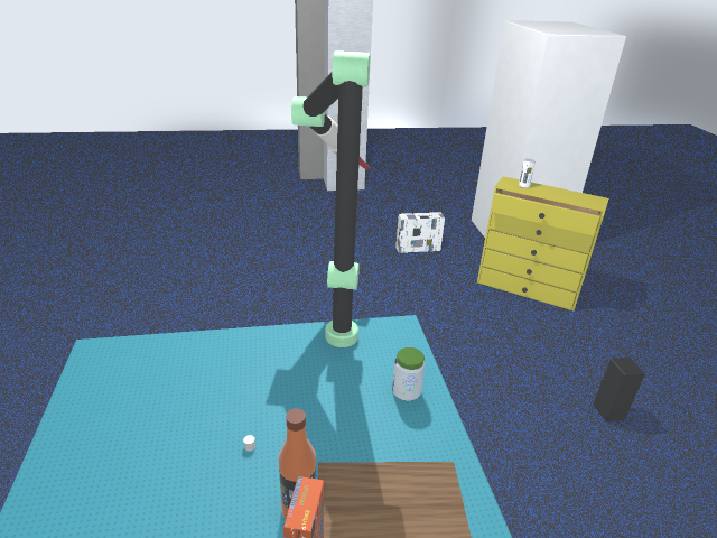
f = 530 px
Operator: What is the range offset of the jar at column 408, row 373 behind the bottle at column 295, row 456 (centimeters)? Digits only.
Robot: 28.4
Operator: From this vantage point, how far off is pixel column 296, row 392 (centimeters)? Digits only.
Robot: 115.9
Operator: For this image, determine the depth of pixel column 364, row 68. Use centimeters. Digits only.
Robot: 99.7
Operator: If I'm looking through this camera, how far away is pixel column 350, row 300 (centimeters)? Digits only.
Robot: 124.4
Operator: What's the range from the camera to pixel column 584, row 416 (centimeters)? Digits only.
Robot: 208.2
Operator: Kindly provide the distance between the jar at column 408, row 373 and the bottle at column 295, row 456. Use centimeters. Digits only.
Robot: 35.6
Operator: What's the distance from my viewpoint to pixel column 328, row 516 (centimeters)? Digits only.
Robot: 91.1
